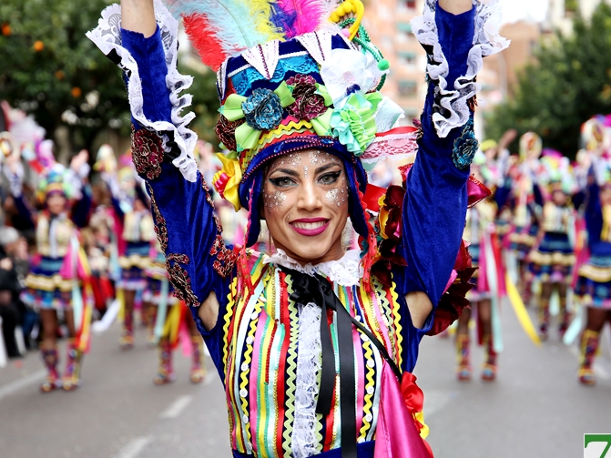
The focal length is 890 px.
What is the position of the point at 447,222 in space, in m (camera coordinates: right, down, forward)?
(0.39, -0.02, 2.44)

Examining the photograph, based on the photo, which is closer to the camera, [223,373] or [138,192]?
[223,373]

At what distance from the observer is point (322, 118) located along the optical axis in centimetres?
246

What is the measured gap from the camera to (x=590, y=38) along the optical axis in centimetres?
2407

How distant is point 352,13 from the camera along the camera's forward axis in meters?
2.60

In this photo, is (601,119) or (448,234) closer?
(448,234)

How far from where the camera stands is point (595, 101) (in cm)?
2368

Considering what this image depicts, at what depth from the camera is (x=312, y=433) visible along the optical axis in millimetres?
2418

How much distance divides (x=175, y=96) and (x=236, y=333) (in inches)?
26.4

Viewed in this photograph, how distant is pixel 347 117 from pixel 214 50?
0.48 metres

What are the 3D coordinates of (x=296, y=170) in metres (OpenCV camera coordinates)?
(-0.03, -0.16, 2.50)

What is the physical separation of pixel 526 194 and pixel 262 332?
41.9ft

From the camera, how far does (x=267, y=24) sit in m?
2.60

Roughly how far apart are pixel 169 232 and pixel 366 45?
77 cm

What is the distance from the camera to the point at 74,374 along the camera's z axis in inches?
364

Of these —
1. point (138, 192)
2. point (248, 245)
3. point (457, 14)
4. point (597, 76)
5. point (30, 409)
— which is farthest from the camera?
point (597, 76)

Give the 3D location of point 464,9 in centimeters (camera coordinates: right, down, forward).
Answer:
(40, -56, 226)

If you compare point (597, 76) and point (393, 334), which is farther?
point (597, 76)

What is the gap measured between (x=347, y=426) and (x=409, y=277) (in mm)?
459

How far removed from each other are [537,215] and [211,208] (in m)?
13.2

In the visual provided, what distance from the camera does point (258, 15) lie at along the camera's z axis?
8.53 feet

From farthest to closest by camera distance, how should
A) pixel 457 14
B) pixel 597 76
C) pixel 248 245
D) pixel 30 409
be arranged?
pixel 597 76 > pixel 30 409 > pixel 248 245 > pixel 457 14

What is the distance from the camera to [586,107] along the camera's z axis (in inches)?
958
